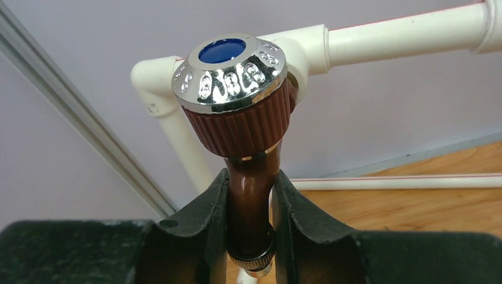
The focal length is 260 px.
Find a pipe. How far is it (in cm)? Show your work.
Pixel: (449, 29)
Endpoints: (405, 17), (412, 55)
Apparent size = √((412 − 405)² + (55 − 17)²) = 39 px
Actual size ≈ 2.3 cm
Distance from the camera = focal length × actual size ÷ apparent size = 260 × 2.3 ÷ 39 = 15.3 cm
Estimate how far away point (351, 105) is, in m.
0.48
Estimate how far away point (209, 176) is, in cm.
30.9
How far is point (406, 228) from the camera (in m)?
0.45
